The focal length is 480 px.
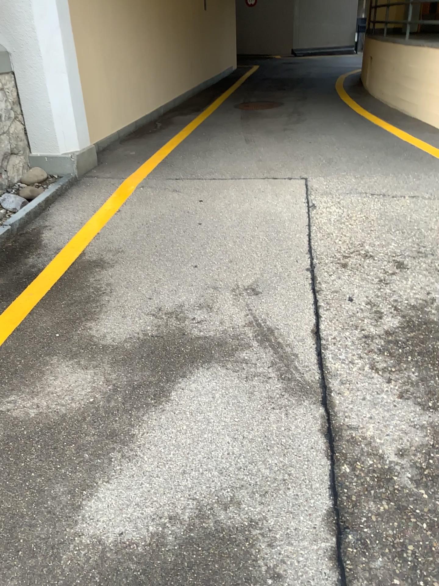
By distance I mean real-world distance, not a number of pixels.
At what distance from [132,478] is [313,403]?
2.60ft

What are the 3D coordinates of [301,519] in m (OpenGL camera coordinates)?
(0.27, -0.76, -1.58)

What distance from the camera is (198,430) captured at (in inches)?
76.1

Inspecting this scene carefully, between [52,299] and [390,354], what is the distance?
6.27 ft

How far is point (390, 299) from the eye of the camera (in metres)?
2.67

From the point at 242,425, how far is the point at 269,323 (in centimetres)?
72

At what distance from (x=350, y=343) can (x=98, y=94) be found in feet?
12.4

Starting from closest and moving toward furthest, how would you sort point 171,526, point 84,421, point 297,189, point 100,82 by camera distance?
point 171,526
point 84,421
point 297,189
point 100,82

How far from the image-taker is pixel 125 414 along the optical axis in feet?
6.66

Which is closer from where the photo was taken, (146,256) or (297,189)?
(146,256)

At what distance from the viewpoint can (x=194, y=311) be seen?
8.77 ft

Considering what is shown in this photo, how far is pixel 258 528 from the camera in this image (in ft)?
5.14

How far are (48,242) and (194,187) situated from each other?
4.57ft

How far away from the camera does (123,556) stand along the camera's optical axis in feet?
5.00

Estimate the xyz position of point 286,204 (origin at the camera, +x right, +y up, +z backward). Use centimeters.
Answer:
(54, 66, -389)

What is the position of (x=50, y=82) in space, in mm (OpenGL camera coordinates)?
(-1499, 1818, -4320)

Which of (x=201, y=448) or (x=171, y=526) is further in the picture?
(x=201, y=448)

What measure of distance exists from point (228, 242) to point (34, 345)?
1.46 metres

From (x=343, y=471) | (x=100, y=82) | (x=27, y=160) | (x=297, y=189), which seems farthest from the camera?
(x=100, y=82)

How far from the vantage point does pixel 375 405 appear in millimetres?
1991

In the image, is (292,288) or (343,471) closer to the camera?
(343,471)

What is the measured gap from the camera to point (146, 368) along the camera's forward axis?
2.28 meters

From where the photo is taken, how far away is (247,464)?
1.78m
